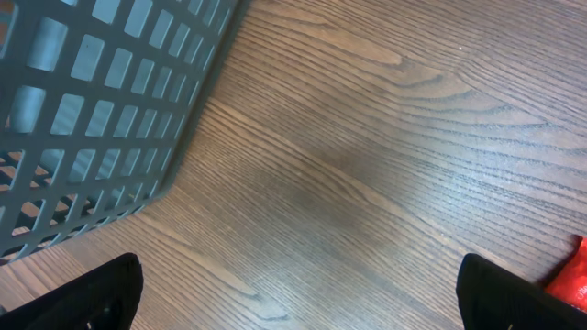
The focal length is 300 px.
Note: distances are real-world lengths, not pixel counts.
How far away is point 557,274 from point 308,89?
0.905ft

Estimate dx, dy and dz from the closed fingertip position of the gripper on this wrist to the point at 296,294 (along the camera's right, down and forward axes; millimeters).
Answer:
(3, 103, 219)

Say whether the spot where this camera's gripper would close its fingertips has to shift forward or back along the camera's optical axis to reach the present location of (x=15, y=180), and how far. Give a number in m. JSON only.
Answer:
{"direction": "forward", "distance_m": 0.072}

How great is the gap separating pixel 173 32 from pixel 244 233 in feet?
0.681

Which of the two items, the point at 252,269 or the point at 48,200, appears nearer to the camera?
the point at 48,200

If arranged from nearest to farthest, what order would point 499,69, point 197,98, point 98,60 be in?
point 98,60
point 499,69
point 197,98

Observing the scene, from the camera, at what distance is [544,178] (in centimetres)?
25.2

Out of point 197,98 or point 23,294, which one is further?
point 23,294

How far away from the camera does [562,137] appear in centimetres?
24.8

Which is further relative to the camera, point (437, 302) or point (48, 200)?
point (437, 302)

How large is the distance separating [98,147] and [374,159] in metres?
0.231

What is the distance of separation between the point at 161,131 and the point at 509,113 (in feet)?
1.024

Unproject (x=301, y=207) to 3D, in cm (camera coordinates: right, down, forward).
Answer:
(0.6, 4.3, 31.1)

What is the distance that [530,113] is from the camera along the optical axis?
9.99 inches

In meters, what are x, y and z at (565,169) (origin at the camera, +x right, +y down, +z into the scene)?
(0.227, 0.003, 0.248)

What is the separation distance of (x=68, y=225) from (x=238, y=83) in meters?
0.202

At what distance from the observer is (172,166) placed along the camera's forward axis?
33.6 cm

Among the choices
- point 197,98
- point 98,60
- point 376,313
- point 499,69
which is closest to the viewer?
point 98,60

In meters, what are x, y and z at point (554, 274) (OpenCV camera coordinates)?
(0.221, 0.093, 0.251)

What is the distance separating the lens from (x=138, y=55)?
0.202 metres

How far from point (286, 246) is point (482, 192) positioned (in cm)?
19.4

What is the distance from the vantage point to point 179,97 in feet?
0.890

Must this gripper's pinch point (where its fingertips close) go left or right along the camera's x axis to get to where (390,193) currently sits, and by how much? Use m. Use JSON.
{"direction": "right", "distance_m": 0.092}

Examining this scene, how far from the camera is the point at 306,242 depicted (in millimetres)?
310

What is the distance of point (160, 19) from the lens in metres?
0.208

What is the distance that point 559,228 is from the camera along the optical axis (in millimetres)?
250

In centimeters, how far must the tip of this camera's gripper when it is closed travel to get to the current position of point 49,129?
17.0
